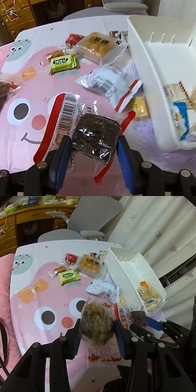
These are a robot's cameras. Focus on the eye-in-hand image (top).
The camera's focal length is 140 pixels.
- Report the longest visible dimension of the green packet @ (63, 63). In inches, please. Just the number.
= 2.7
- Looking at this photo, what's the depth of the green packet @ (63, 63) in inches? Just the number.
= 12.3
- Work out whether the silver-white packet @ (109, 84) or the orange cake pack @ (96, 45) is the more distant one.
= orange cake pack
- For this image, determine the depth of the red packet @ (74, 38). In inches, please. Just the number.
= 13.2
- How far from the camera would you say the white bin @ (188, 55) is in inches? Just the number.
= 12.7
